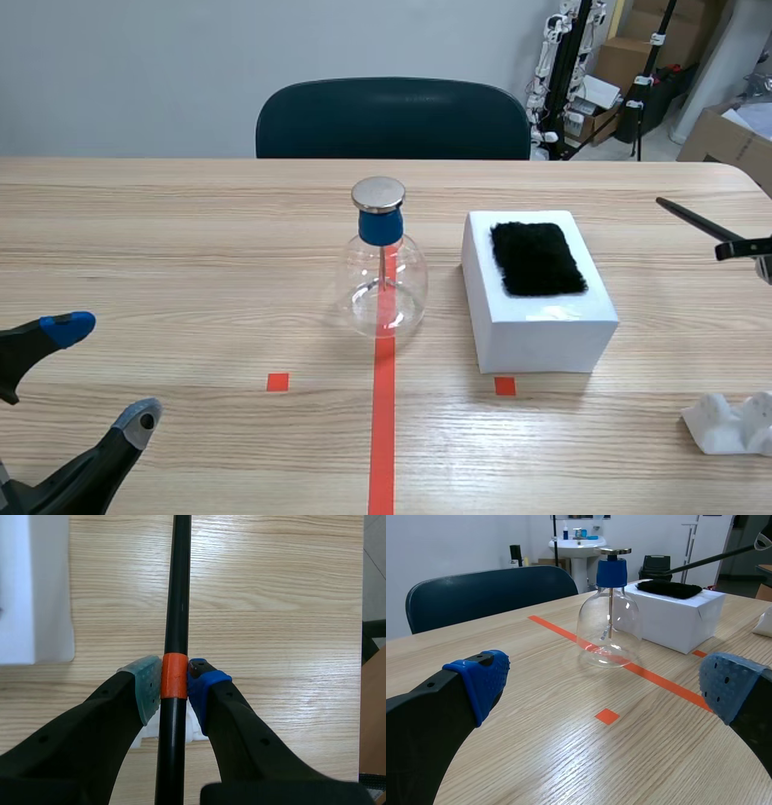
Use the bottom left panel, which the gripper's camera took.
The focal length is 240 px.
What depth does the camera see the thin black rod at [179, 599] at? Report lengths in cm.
Somewhere near 13.1 centimeters.

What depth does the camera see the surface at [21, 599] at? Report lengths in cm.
Somewhere near 16.1 centimeters.

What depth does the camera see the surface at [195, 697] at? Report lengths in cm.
Somewhere near 10.6 centimeters.

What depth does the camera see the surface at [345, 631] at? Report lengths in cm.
Somewhere near 29.2 centimeters.

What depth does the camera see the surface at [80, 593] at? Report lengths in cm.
Somewhere near 24.5 centimeters.

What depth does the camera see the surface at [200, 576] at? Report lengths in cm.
Somewhere near 26.4 centimeters.

